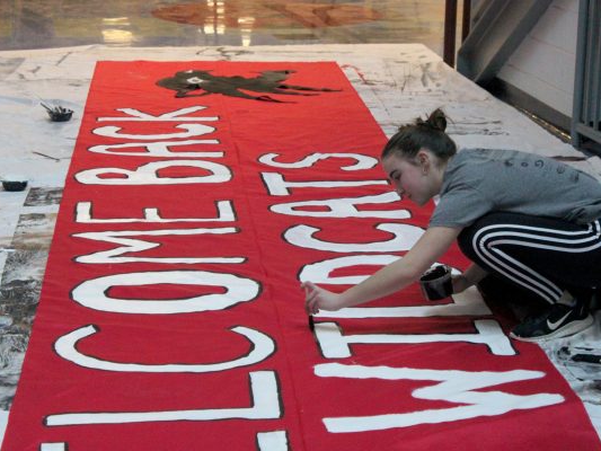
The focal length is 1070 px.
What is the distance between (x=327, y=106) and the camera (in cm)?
577

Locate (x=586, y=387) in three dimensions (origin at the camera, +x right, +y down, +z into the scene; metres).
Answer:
(0.72, 0.41, 2.69)

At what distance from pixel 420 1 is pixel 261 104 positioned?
522 cm

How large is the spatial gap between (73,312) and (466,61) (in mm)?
4554

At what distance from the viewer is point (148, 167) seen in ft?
15.2

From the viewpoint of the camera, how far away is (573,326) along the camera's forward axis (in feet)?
9.65

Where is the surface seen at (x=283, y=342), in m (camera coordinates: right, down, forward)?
(-0.05, 0.32, 2.94)

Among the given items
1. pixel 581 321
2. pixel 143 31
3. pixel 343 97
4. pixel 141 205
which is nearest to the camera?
pixel 581 321

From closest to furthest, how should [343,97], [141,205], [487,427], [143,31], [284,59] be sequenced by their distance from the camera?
[487,427]
[141,205]
[343,97]
[284,59]
[143,31]

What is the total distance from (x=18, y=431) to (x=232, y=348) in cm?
65

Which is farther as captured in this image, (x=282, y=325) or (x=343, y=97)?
(x=343, y=97)

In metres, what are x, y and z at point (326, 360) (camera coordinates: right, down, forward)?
(0.07, 0.36, 2.83)

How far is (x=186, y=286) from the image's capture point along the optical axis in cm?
334

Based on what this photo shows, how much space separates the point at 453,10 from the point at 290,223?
3.92m

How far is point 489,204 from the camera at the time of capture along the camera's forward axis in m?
2.81

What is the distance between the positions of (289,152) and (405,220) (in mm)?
1060

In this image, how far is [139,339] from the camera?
9.74 ft

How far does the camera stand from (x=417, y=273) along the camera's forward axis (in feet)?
8.97

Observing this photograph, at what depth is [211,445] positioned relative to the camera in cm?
240

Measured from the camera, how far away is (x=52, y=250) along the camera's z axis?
3.66m

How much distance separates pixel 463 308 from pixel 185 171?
1788 millimetres

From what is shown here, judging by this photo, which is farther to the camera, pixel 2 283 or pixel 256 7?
pixel 256 7

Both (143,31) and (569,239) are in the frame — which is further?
(143,31)
